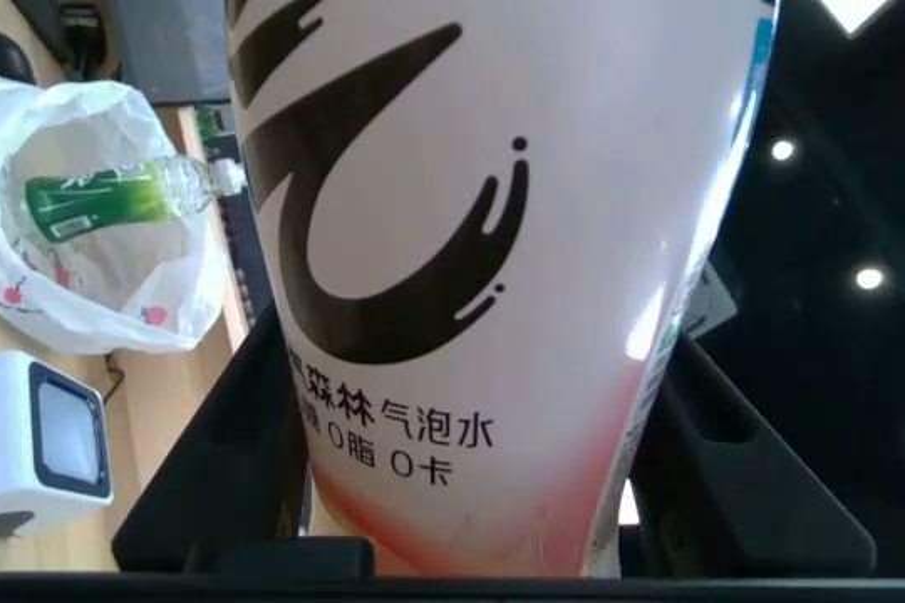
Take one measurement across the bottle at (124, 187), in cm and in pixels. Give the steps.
True span ≈ 5.5 cm
Edge pixels: (120, 168), (133, 222)
Span in pixels = sqrt((133 - 120)^2 + (222 - 168)^2) = 56 px
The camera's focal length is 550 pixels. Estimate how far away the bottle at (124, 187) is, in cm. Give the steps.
Distance from the camera = focal length * true span / span in pixels = 550 * 5.5 / 56 = 54.0 cm
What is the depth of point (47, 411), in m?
0.358
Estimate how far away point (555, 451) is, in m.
0.071
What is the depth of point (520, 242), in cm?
5.7
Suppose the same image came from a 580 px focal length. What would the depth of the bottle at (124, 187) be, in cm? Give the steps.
Distance from the camera = focal length * true span / span in pixels = 580 * 5.5 / 56 = 57.0 cm
